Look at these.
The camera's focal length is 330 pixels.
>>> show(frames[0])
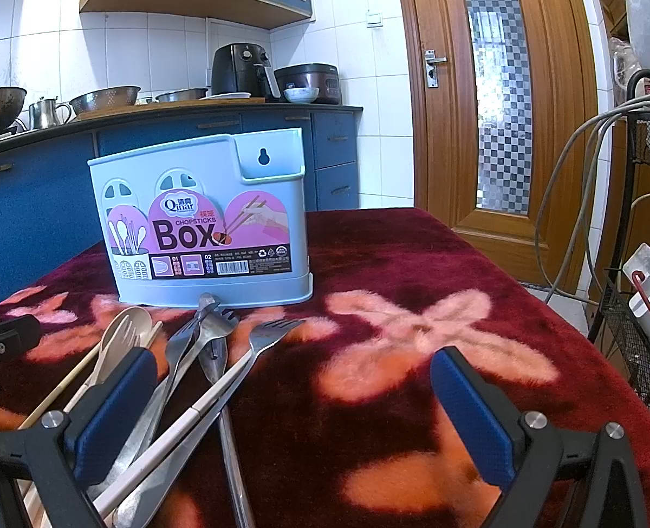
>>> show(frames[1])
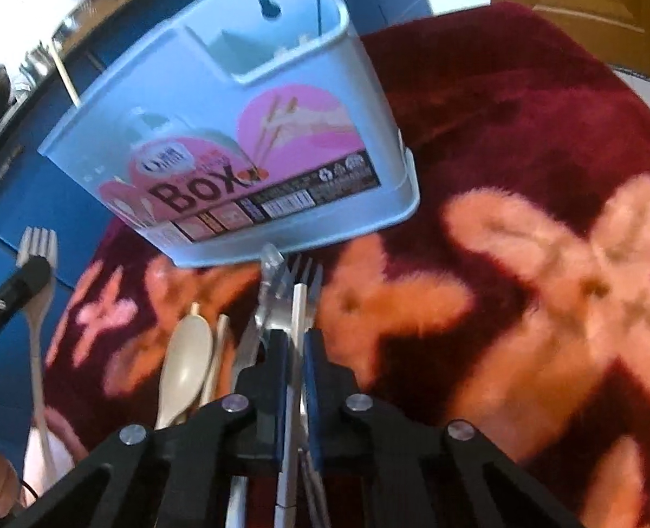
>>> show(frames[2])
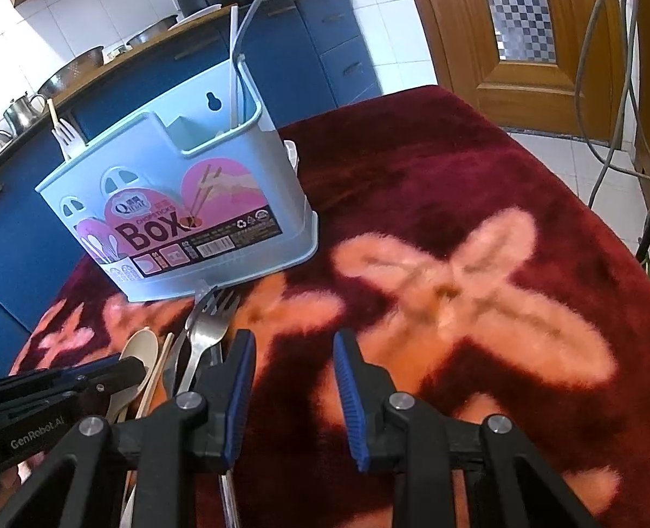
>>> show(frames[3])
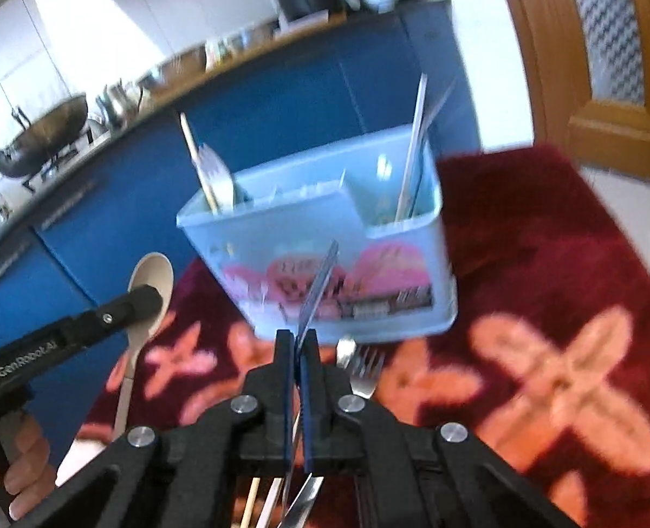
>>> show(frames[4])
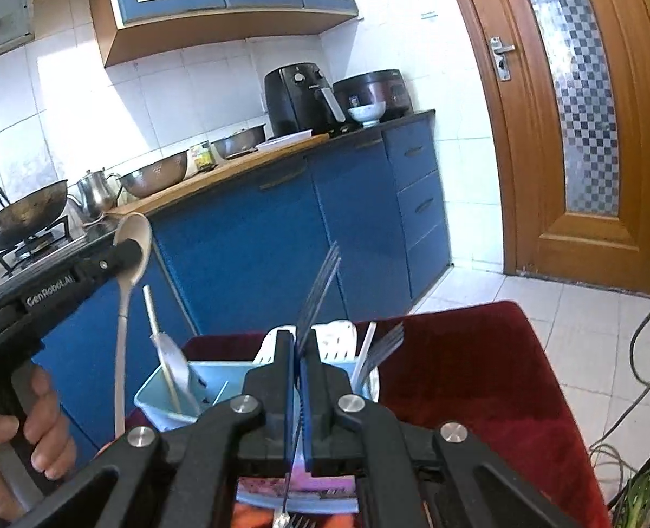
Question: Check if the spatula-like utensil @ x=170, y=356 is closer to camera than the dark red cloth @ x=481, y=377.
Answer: yes

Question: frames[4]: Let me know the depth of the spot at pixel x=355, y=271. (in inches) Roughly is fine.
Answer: roughly 44 inches

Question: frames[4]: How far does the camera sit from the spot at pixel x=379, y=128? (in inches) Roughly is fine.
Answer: roughly 42 inches

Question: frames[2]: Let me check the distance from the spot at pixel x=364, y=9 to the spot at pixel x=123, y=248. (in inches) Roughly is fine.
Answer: roughly 59 inches

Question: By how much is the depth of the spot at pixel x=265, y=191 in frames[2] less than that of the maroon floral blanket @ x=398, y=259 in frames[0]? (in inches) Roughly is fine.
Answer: 6 inches

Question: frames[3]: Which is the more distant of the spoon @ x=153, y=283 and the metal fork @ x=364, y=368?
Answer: the metal fork

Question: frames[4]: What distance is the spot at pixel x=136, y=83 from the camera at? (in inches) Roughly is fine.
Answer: roughly 37 inches

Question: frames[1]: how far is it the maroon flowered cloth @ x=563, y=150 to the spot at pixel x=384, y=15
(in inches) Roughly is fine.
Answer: roughly 44 inches

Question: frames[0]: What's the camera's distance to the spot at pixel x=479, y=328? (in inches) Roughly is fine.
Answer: roughly 8 inches

